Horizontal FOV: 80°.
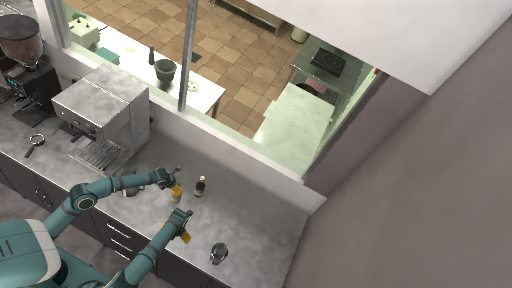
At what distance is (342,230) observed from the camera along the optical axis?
1.325 m

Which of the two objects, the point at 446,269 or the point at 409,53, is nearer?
the point at 446,269

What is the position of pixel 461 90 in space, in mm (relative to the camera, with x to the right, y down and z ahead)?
(650, -169, 963)

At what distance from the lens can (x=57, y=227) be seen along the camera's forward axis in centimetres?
129.3

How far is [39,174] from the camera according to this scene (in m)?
1.757

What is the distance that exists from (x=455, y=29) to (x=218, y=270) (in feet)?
5.116

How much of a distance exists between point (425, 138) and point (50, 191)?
2.168 m

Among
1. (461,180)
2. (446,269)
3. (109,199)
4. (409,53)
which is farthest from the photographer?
(109,199)

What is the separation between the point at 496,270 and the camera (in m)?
0.514

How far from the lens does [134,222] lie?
1.739 m

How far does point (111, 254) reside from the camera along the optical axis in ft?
8.075

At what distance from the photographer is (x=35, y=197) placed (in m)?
2.283

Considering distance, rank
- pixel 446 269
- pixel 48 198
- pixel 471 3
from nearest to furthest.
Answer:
1. pixel 446 269
2. pixel 471 3
3. pixel 48 198

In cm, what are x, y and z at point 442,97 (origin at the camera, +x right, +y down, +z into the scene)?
(65.5, -16.3, 106.8)

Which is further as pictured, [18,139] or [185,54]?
[18,139]

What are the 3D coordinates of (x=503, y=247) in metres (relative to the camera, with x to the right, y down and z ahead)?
(0.427, 0.179, 0.525)

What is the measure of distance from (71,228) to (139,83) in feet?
5.127

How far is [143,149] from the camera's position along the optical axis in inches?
79.96

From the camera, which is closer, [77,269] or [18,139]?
[77,269]

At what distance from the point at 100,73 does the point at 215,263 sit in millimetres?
1219

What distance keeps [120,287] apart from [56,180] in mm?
1057

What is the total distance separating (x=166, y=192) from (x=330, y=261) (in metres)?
1.088

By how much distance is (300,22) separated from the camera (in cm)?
120.2
